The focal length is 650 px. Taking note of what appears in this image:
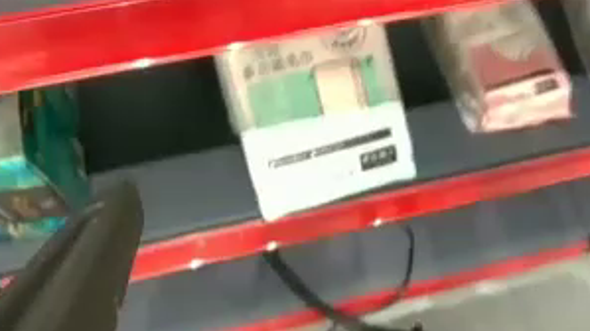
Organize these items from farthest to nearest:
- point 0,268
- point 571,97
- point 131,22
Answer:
1. point 571,97
2. point 0,268
3. point 131,22

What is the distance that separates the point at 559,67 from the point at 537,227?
0.415 metres

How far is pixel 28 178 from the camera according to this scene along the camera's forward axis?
0.533 meters

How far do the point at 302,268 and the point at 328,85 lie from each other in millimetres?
429

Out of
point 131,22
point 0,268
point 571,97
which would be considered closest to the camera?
point 131,22

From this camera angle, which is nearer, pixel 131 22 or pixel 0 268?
pixel 131 22

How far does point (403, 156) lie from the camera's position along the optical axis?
689 millimetres

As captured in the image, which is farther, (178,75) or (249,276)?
(249,276)

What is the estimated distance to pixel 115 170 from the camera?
0.701 meters

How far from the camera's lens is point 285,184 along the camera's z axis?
2.161ft

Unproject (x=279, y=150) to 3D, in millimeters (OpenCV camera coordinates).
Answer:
(-15, -13, 656)

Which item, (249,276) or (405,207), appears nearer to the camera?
(405,207)

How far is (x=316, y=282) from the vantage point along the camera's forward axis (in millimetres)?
1009

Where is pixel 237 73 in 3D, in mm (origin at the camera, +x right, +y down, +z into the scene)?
(-54, -86, 642)

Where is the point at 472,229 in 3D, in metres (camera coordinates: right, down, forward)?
(0.297, 0.108, 1.064)

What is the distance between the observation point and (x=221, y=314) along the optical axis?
0.972m

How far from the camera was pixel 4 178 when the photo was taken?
52.4 cm

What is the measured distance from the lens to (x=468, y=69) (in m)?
0.743

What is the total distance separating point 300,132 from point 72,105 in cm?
22.8

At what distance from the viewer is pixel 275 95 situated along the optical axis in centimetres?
65.0

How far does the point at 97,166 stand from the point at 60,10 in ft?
1.304

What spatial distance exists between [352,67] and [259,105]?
103 millimetres

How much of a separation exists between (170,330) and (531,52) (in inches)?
24.72
